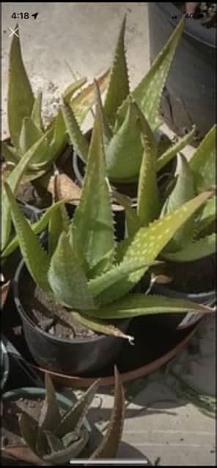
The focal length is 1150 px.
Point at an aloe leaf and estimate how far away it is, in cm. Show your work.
Position in the image: (94, 205)
Edges: (92, 267), (97, 107)
Size in the image = sqrt((97 - 92)**2 + (267 - 107)**2) = 160 px
Real size ~ 20.1 cm
Distance from the camera = focal length * real size / size in the image = 1150 * 20.1 / 160 = 144.5 cm
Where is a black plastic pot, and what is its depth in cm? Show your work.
Position in the image: (64, 347)
Edges: (16, 306), (107, 365)
Size in the image = sqrt((107 - 16)**2 + (365 - 306)**2) = 108 px
Real size ~ 14.9 cm
Distance from the camera = focal length * real size / size in the image = 1150 * 14.9 / 108 = 158.7 cm
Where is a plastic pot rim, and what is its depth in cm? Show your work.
Position in the image: (36, 326)
Edges: (12, 287), (93, 342)
Size in the image = sqrt((93 - 12)**2 + (342 - 287)**2) = 98 px
Real size ~ 13.1 cm
Distance from the camera = focal length * real size / size in the image = 1150 * 13.1 / 98 = 153.7 cm
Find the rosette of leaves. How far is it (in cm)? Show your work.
Position in the image: (97, 252)
Edges: (97, 105), (135, 316)
Size in the image = sqrt((135 - 97)**2 + (316 - 105)**2) = 214 px
Real size ~ 27.2 cm
Distance from the camera = focal length * real size / size in the image = 1150 * 27.2 / 214 = 146.2 cm
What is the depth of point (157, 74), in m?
1.553
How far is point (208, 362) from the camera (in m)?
1.741
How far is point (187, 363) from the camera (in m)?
1.737
